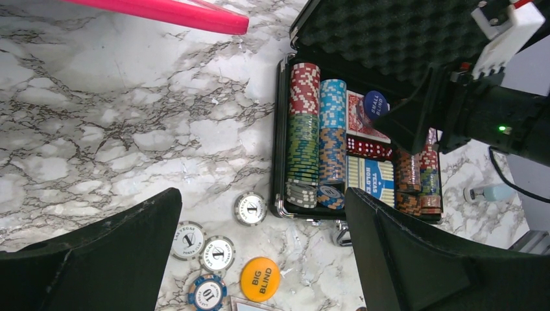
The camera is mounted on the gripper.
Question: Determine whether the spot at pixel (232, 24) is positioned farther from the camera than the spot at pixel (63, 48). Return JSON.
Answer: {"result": false}

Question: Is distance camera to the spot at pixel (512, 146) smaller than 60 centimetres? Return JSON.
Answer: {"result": true}

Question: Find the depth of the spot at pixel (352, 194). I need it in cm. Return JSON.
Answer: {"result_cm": 13.7}

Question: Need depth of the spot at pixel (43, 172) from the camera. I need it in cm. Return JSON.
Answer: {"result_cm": 24.9}

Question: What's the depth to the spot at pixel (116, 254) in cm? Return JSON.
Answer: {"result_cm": 8.7}

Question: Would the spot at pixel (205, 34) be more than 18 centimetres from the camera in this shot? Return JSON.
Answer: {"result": true}

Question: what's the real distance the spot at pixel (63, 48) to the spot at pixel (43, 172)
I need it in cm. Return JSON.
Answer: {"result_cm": 12.2}

